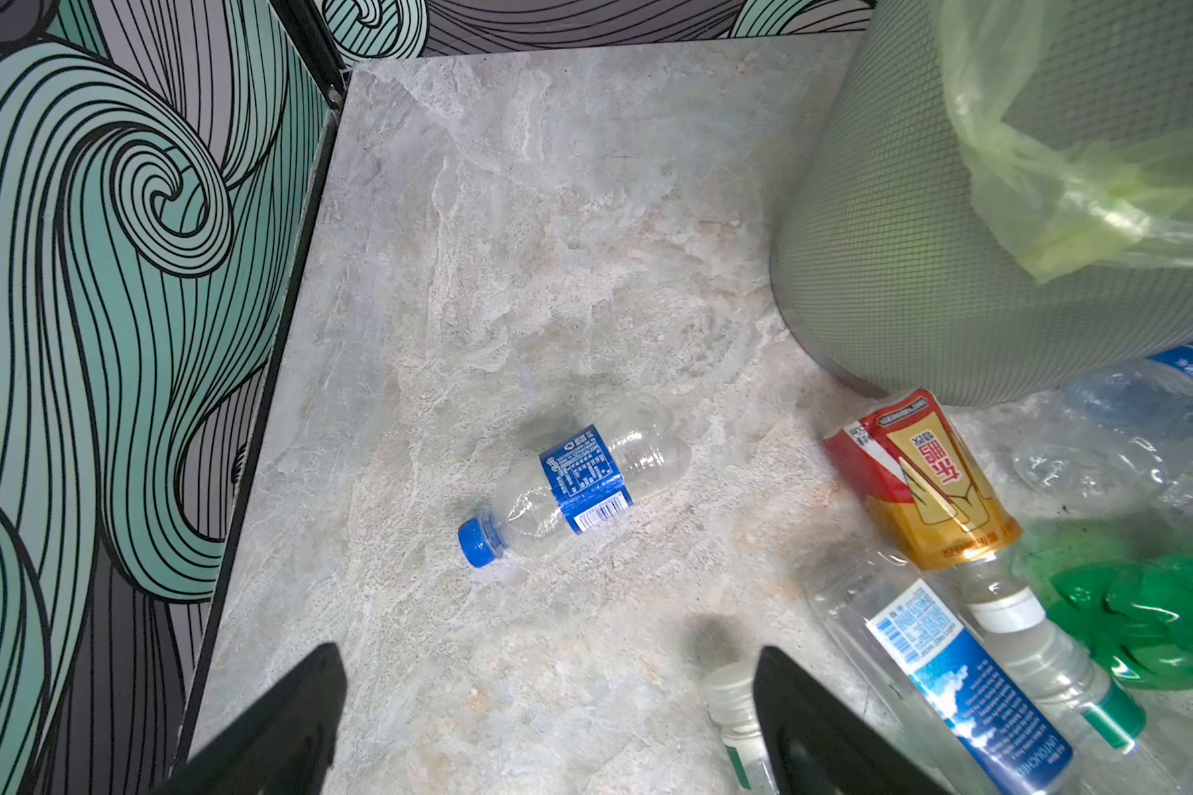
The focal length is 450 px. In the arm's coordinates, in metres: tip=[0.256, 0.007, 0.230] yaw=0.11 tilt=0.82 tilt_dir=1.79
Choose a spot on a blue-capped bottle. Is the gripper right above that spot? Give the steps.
Blue-capped bottle: at (572, 487)
Where the gripper would land: (579, 609)
Offset right in the picture ≈ -0.001 m
Offset up in the picture ≈ 0.067 m
Picture right, in the arm's axes = (cos(yaw), sin(yaw)) = (cos(0.11), sin(0.11)) = (0.994, 0.110)
Picture up, in the arm's axes = (-sin(yaw), cos(yaw)) = (-0.110, 0.994)
Move = offset right * picture right + offset up * picture up = -0.001 * (0.994, 0.110) + 0.067 * (-0.110, 0.994) = (-0.008, 0.066) m
New position = tip + move = (0.256, 0.007) + (-0.008, 0.066) = (0.248, 0.073) m
Length of the move = sqrt((-0.008)^2 + 0.066^2) = 0.066 m
Lined up (within 0.02 m)? 0.066 >= 0.02, so no
